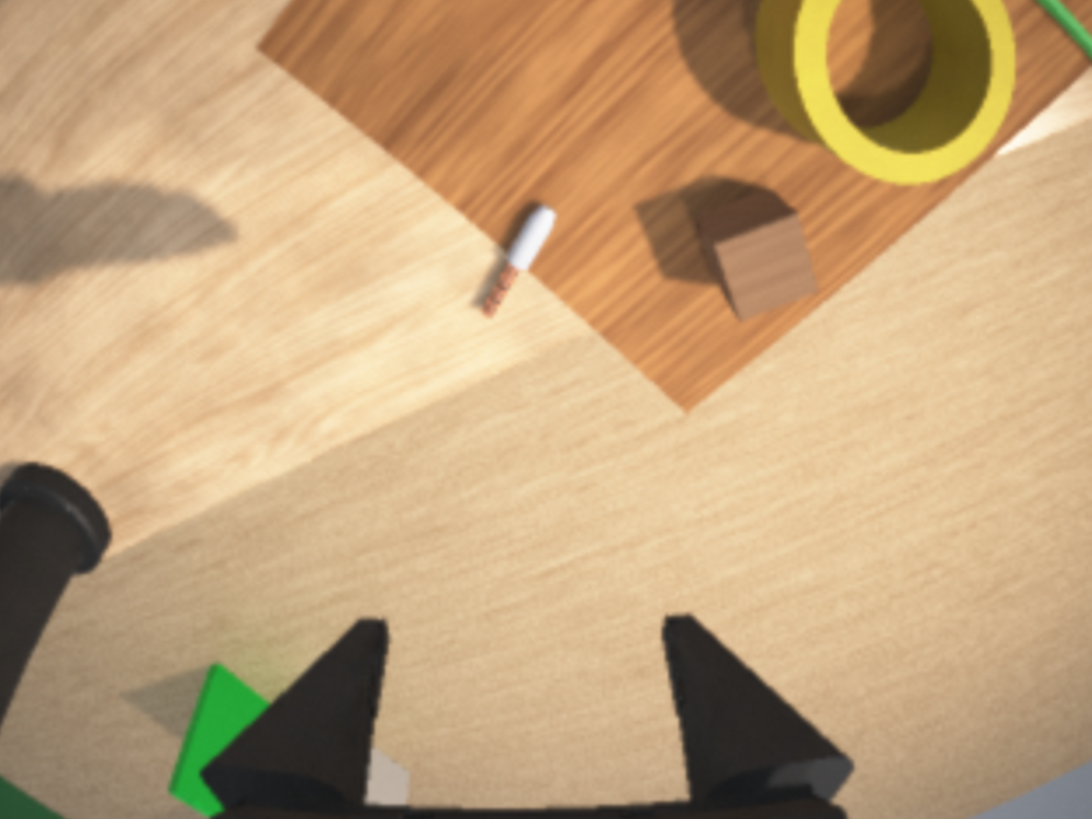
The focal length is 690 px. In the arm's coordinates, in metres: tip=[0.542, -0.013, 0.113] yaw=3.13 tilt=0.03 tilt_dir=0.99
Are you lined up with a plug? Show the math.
Plug: pixel (519, 253)
Going straight down, the gripper lands at: (528, 264)
Error right in the image ≈ -0.004 m
Error up in the image ≈ 0.009 m
Image right, in the arm's axes = (cos(yaw), sin(yaw)) = (cos(3.13), sin(3.13)) = (-1.000, 0.012)
Image up, in the arm's axes = (-sin(yaw), cos(yaw)) = (-0.012, -1.000)
Move = error right · image right + error up · image up = -0.004 · (-1.000, 0.012) + 0.009 · (-0.012, -1.000) = (0.004, -0.009) m
Goal = tip + move = (0.542, -0.013) + (0.004, -0.009) = (0.546, -0.022) m
Length of the move = √(0.004² + (-0.009)²) = 0.010 m
Lined up (within 0.02 m)? 0.010 < 0.02, so yes
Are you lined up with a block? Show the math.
Block: pixel (757, 253)
Going straight down, the gripper lands at: (528, 264)
Error right in the image ≈ 0.094 m
Error up in the image ≈ 0.022 m
Image right, in the arm's axes = (cos(yaw), sin(yaw)) = (cos(3.13), sin(3.13)) = (-1.000, 0.012)
Image up, in the arm's axes = (-sin(yaw), cos(yaw)) = (-0.012, -1.000)
Move = error right · image right + error up · image up = 0.094 · (-1.000, 0.012) + 0.022 · (-0.012, -1.000) = (-0.094, -0.021) m
Goal = tip + move = (0.542, -0.013) + (-0.094, -0.021) = (0.448, -0.034) m
Length of the move = √((-0.094)² + (-0.021)²) = 0.096 m
Lined up (within 0.02 m)? 0.096 ≥ 0.02, so no
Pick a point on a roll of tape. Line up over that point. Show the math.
Roll of tape: pixel (957, 64)
Going straight down, the gripper lands at: (528, 264)
Error right in the image ≈ 0.184 m
Error up in the image ≈ 0.112 m
Image right, in the arm's axes = (cos(yaw), sin(yaw)) = (cos(3.13), sin(3.13)) = (-1.000, 0.012)
Image up, in the arm's axes = (-sin(yaw), cos(yaw)) = (-0.012, -1.000)
Move = error right · image right + error up · image up = 0.184 · (-1.000, 0.012) + 0.112 · (-0.012, -1.000) = (-0.185, -0.110) m
Goal = tip + move = (0.542, -0.013) + (-0.185, -0.110) = (0.357, -0.123) m
Length of the move = √((-0.185)² + (-0.110)²) = 0.215 m
Lined up before moving (within 0.02 m)? 0.215 ≥ 0.02, so no
